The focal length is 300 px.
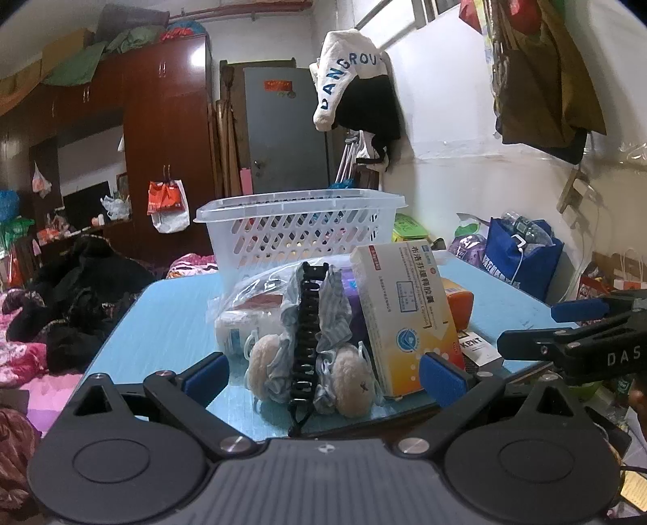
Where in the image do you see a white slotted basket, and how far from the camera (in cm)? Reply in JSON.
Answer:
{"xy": [299, 225], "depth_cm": 36.4}

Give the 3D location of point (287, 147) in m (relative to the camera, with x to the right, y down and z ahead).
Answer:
(-0.338, -1.296, 2.569)

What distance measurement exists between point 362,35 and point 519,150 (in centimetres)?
110.6

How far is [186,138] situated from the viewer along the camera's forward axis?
2.043 metres

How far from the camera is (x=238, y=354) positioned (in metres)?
0.264

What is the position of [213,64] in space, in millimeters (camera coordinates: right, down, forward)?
(-1090, -2206, 2231)

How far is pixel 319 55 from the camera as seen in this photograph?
228.9 cm

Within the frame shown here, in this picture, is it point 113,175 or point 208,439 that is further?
point 113,175

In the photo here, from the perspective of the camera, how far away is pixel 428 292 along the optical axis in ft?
0.766

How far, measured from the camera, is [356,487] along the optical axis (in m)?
0.047

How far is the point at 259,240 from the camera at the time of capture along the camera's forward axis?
0.363 meters

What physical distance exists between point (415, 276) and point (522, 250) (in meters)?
0.647

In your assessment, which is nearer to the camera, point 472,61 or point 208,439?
point 208,439

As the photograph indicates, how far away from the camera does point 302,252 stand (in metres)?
0.382

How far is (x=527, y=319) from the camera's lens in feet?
1.029

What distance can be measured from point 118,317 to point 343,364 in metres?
1.077

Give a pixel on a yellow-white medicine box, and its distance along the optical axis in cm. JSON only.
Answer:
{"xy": [404, 314], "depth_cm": 22.4}

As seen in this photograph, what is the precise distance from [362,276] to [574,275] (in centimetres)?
77.4

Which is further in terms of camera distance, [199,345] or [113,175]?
[113,175]
